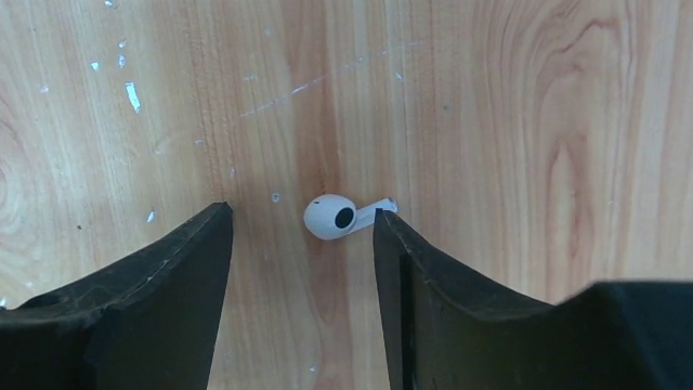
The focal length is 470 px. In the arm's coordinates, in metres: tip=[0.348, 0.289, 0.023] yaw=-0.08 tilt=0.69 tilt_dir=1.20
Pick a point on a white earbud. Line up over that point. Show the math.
White earbud: pixel (335, 219)
Spot straight below the gripper: (296, 210)
Offset right in the image: about 0.012 m
Offset up in the image: about -0.002 m
Image right, in the arm's axes = (cos(yaw), sin(yaw)) = (cos(-0.08), sin(-0.08)) = (0.997, -0.080)
Image up, in the arm's axes = (-sin(yaw), cos(yaw)) = (0.080, 0.997)
Move = offset right * image right + offset up * image up = 0.012 * (0.997, -0.080) + (-0.002) * (0.080, 0.997) = (0.012, -0.003) m
Target = tip + move = (0.348, 0.289) + (0.012, -0.003) = (0.360, 0.286) m
Length of the move = sqrt(0.012^2 + (-0.003)^2) = 0.012 m
Lined up before the move (within 0.02 m)? 0.012 < 0.02, so yes
